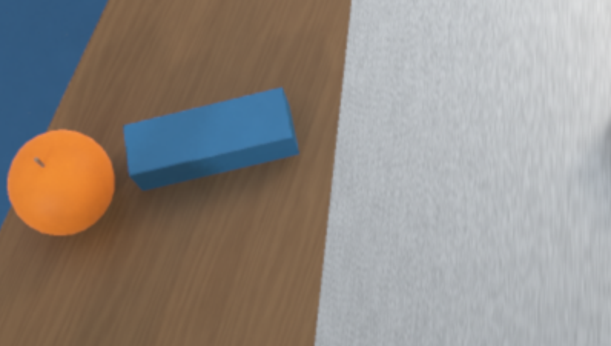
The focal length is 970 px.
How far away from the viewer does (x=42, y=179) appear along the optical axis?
21.00 inches

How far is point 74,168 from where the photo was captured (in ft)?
1.760

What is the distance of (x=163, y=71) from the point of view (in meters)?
0.609

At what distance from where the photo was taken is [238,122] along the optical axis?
55.8 cm

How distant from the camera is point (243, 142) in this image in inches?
21.79

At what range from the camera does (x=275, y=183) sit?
57.3 centimetres

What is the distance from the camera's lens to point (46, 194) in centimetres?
53.3
